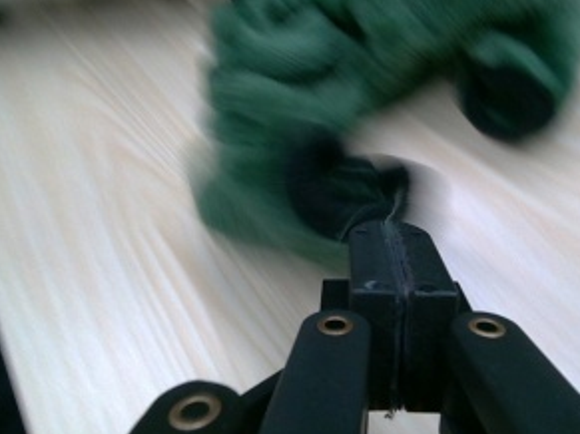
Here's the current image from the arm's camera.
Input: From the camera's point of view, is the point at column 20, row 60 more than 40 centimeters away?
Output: No
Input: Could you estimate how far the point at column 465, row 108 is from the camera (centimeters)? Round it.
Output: 19 centimeters
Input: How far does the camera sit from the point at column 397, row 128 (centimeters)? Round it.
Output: 20 centimeters
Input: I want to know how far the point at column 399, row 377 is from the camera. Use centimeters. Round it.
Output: 7 centimeters
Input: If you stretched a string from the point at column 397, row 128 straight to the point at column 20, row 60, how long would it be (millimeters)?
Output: 242 millimeters
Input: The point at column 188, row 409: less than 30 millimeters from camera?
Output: No
